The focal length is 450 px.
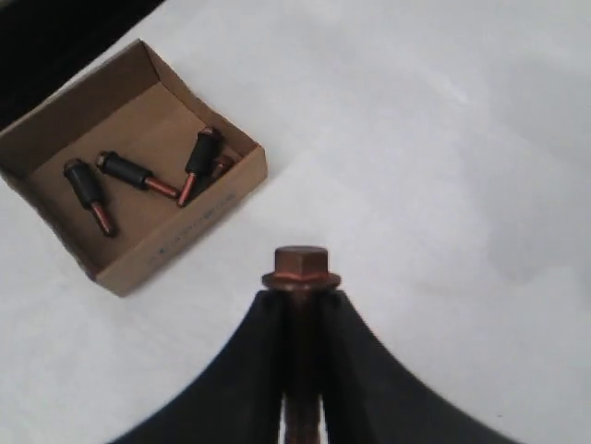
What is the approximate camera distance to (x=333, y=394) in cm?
9.0

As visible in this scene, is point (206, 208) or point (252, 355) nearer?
point (252, 355)

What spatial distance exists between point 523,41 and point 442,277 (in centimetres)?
23.2

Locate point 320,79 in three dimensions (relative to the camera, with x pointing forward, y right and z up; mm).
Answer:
(396, 21, 107)

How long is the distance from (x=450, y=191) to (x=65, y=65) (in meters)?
0.354

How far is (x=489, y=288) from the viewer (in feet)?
1.112

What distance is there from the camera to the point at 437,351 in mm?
324

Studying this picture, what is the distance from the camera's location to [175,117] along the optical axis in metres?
0.383

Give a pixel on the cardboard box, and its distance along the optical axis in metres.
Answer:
(184,217), 0.310 metres

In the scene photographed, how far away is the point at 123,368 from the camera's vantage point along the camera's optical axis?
0.317 meters

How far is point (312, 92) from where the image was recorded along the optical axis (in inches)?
15.44

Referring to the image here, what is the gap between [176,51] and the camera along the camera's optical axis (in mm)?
404

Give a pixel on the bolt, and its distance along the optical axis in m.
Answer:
[300,268], 0.110 m

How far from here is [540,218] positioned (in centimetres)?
35.7

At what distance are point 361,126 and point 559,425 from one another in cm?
25.7

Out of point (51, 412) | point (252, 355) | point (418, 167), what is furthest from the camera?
point (418, 167)

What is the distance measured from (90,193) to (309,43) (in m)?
0.224

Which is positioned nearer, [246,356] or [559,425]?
[246,356]

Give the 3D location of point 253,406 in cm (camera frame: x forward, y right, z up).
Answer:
(6.8, -0.6, -3.0)
